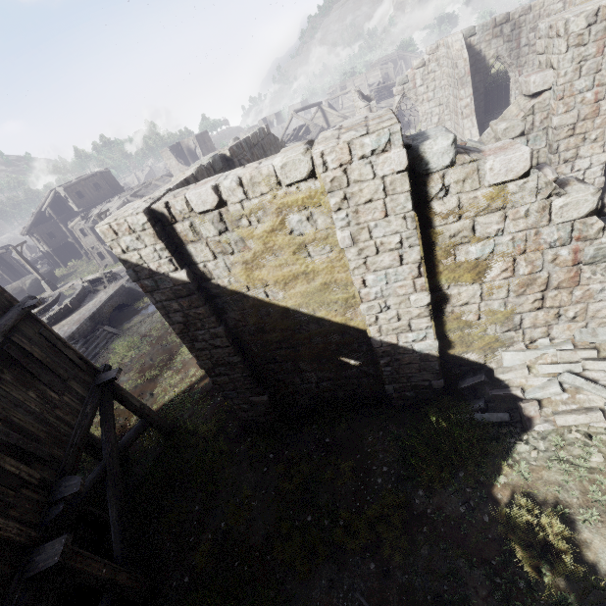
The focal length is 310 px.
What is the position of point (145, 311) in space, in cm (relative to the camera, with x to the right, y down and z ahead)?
(-1111, 57, 2205)

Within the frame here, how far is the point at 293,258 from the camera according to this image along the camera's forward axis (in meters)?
6.30

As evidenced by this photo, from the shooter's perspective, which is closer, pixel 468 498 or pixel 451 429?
pixel 468 498

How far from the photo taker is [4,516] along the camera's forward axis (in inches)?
212

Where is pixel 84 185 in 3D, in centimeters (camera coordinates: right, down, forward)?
(-2735, -1471, 3907)

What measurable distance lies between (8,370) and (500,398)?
34.9ft

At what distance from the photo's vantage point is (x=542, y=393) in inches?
247

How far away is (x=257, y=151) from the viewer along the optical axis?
1275 centimetres

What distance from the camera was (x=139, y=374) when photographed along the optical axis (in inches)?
634

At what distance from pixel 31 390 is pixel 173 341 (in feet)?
36.7

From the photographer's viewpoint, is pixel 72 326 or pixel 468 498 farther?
pixel 72 326

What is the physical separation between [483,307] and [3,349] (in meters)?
10.2

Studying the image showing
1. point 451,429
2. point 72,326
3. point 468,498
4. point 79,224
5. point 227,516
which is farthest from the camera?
point 79,224

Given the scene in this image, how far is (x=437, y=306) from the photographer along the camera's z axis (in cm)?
660

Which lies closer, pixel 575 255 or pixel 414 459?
pixel 575 255

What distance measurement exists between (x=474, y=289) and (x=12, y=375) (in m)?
9.88

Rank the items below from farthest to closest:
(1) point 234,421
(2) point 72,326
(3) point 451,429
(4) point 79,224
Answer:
(4) point 79,224 > (2) point 72,326 > (1) point 234,421 > (3) point 451,429

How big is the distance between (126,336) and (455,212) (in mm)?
20475

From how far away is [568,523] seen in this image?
16.3 ft

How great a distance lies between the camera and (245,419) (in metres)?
9.86

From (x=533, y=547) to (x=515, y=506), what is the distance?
1.79ft

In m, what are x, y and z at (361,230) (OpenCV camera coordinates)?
(1.01, -1.25, 5.44)

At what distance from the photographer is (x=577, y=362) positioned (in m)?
6.31
